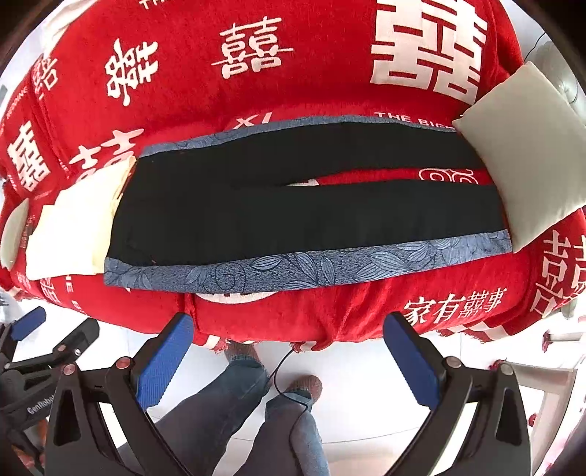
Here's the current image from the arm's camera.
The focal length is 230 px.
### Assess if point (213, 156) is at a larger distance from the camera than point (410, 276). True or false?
True.

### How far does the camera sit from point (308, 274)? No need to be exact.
32 cm.

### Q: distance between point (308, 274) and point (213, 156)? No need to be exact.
33 cm.

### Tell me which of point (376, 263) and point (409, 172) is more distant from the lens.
Point (409, 172).

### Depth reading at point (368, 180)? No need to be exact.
37 cm.

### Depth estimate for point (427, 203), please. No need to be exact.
33 cm.

